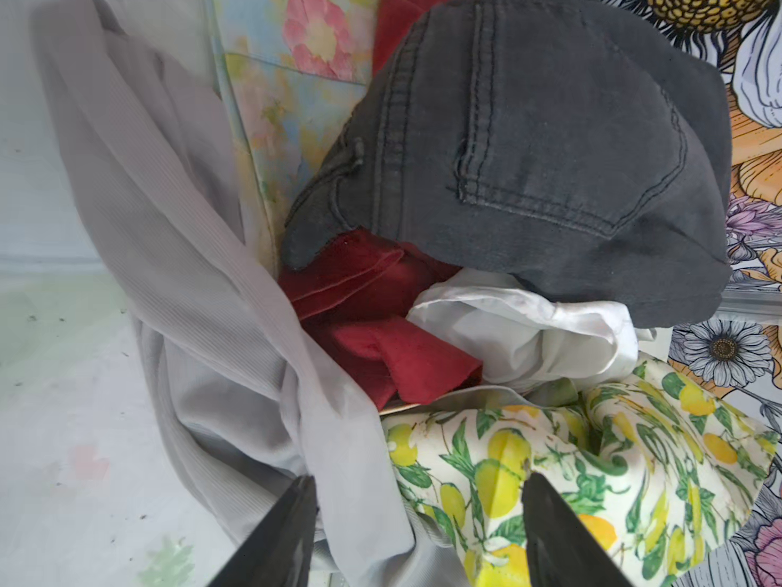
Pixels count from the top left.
<question>Should a person facing the camera turn left to look at the lemon-print cloth at pixel <656, 461>?</question>
<answer>Yes.</answer>
<question>If you kept only the pixel columns with index below width / 2, would the part of the light grey garment at pixel <265, 414> still be visible?</question>
<answer>Yes.</answer>
<question>Pulling the lemon-print cloth at pixel <656, 461> toward the side edge of the photo it's farthest from: left or right?</question>
<answer>Left.</answer>
